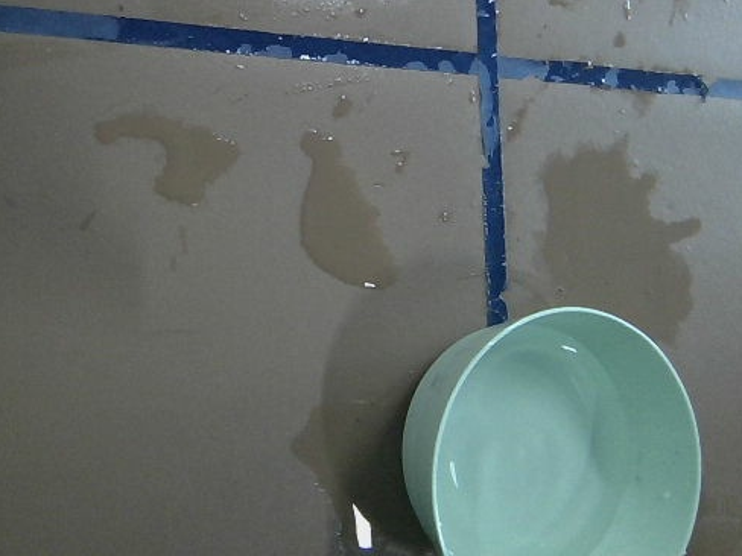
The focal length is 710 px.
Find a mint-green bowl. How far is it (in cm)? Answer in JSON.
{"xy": [551, 433], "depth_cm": 29.5}
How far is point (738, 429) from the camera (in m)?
0.34
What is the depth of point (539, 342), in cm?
28.9
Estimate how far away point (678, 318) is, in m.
0.33
